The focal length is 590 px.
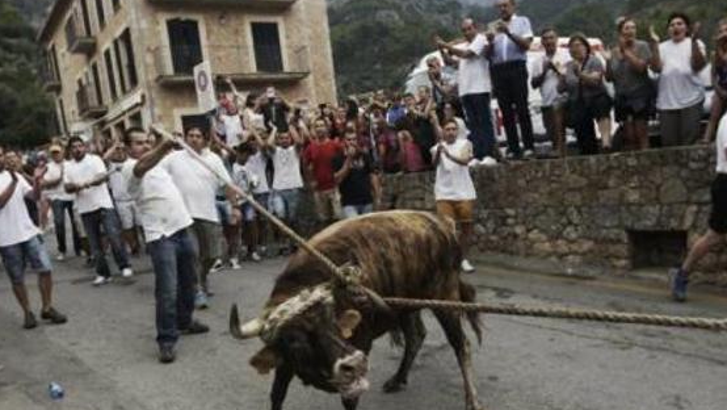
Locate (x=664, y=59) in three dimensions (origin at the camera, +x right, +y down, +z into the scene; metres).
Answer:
(3.34, -1.65, 7.19)

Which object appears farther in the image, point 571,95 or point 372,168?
point 372,168

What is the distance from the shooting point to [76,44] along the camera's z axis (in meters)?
26.8

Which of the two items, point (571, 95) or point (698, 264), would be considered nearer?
point (698, 264)

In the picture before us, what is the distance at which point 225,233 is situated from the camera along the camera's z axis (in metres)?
9.98

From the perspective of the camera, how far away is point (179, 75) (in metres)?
22.2

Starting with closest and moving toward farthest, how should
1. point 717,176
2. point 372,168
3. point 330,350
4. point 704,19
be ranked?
1. point 330,350
2. point 717,176
3. point 372,168
4. point 704,19

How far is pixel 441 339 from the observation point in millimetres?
5303

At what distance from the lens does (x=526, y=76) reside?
8.35 m

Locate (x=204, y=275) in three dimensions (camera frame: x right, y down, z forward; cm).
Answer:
(-191, 84, 694)

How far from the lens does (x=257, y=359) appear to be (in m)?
3.10

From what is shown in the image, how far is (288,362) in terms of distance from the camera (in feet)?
10.3

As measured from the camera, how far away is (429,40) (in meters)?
54.3

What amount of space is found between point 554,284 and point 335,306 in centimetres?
449

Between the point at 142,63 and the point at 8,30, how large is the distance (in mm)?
50389

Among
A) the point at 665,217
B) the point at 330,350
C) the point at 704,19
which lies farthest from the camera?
the point at 704,19

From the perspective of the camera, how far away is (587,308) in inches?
232

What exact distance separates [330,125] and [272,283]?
3285mm

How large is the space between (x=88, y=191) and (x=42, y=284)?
2274mm

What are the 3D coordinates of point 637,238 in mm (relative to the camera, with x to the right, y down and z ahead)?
(3027, 363, 7240)

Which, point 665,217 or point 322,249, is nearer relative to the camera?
point 322,249

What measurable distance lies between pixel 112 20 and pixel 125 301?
20.4m

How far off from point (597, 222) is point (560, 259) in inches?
27.4
